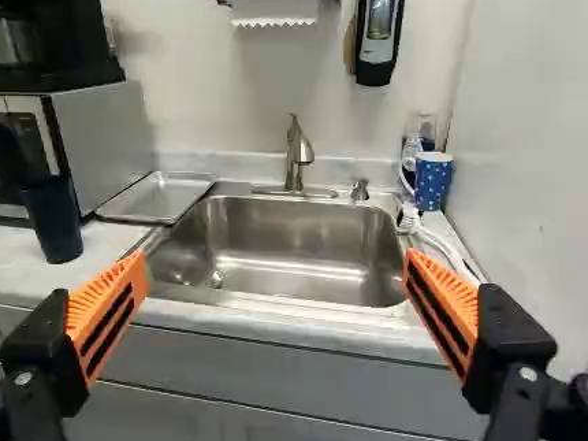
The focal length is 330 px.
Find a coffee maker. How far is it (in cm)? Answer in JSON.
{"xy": [30, 30], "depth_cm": 77.5}
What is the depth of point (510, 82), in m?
0.57
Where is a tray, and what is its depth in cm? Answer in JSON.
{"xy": [160, 197], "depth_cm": 96.3}
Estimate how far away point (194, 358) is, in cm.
57.2
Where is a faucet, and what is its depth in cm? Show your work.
Pixel: (301, 154)
Endpoints: (298, 191), (301, 128)
Size in pixels = sqrt((301 - 298)^2 + (191 - 128)^2) = 63 px
Actual size ≈ 18.4 cm
Depth = focal length * actual size / size in pixels = 330 * 18.4 / 63 = 96.4 cm
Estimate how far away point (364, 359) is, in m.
0.51
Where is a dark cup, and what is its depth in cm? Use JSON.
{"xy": [48, 199], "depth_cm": 61.7}
